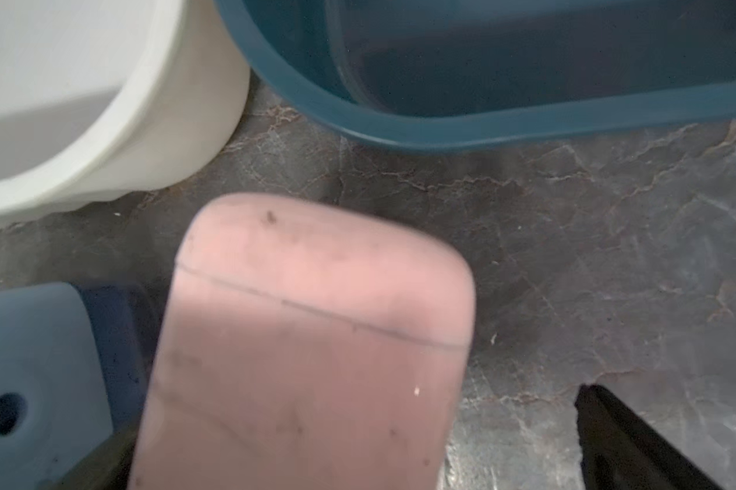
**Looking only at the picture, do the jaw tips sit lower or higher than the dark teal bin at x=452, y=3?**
Lower.

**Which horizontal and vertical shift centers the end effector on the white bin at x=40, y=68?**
Left: 0.138 m, up: 0.062 m.

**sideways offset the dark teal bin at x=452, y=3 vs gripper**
Right: 0.025 m.

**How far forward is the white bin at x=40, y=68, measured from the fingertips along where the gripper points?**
0.098 m.

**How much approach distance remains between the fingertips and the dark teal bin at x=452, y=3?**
0.095 m.

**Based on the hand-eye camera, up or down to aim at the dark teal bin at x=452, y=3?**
Up.

